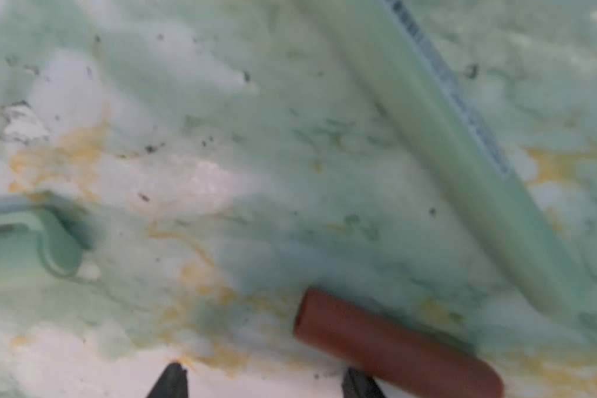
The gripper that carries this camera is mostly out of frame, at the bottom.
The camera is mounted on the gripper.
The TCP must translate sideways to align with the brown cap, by 1.2 inches to the right.
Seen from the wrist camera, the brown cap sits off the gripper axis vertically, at 0.6 inches up.
